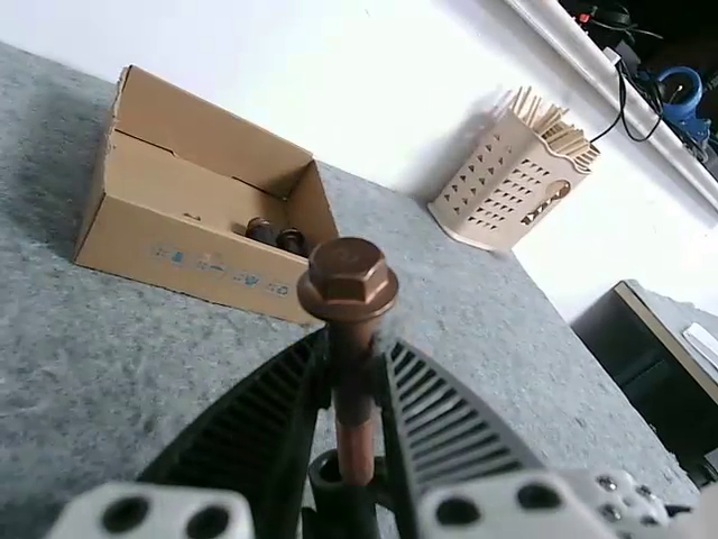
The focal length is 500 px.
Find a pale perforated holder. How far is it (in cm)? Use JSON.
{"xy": [512, 179], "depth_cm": 62.1}
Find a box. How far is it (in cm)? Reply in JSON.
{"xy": [169, 240], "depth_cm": 26.7}
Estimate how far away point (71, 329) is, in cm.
23.6
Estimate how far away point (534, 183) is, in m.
0.642
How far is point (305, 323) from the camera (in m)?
0.341
